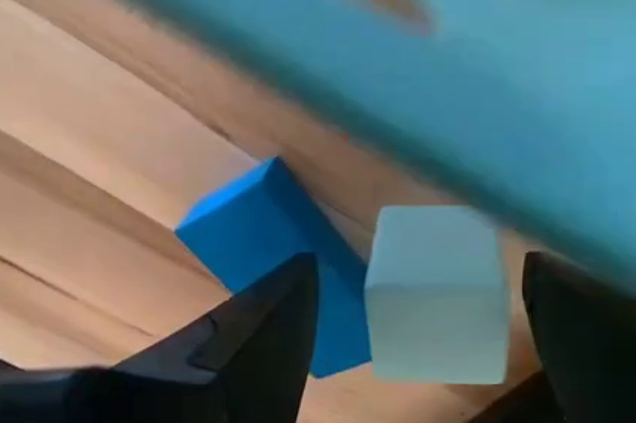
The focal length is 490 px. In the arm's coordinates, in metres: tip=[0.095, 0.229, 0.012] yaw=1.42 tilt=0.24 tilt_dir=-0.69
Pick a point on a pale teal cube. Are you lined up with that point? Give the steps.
Pale teal cube: pixel (436, 290)
Going straight down, the gripper lands at: (429, 270)
Gap right in the image: about 0.001 m
Gap up in the image: about 0.002 m
Image right, in the arm's axes = (cos(yaw), sin(yaw)) = (cos(1.42), sin(1.42)) = (0.150, 0.989)
Image up, in the arm's axes = (-sin(yaw), cos(yaw)) = (-0.989, 0.150)
Move = gap right * image right + gap up * image up = 0.001 * (0.150, 0.989) + 0.002 * (-0.989, 0.150) = (-0.002, 0.001) m
New position = tip + move = (0.095, 0.229) + (-0.002, 0.001) = (0.093, 0.230) m
Length of the move = sqrt((-0.002)^2 + 0.001^2) = 0.002 m
Lined up (within 0.02 m)? 0.002 < 0.02, so yes
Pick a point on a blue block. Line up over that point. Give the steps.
Blue block: pixel (261, 230)
Going straight down, the gripper lands at: (429, 270)
Gap right in the image: about -0.041 m
Gap up in the image: about 0.002 m
Image right, in the arm's axes = (cos(yaw), sin(yaw)) = (cos(1.42), sin(1.42)) = (0.150, 0.989)
Image up, in the arm's axes = (-sin(yaw), cos(yaw)) = (-0.989, 0.150)
Move = gap right * image right + gap up * image up = -0.041 * (0.150, 0.989) + 0.002 * (-0.989, 0.150) = (-0.008, -0.040) m
New position = tip + move = (0.095, 0.229) + (-0.008, -0.040) = (0.087, 0.189) m
Length of the move = sqrt((-0.008)^2 + (-0.040)^2) = 0.041 m
Lined up already (within 0.02 m)? 0.041 >= 0.02, so no
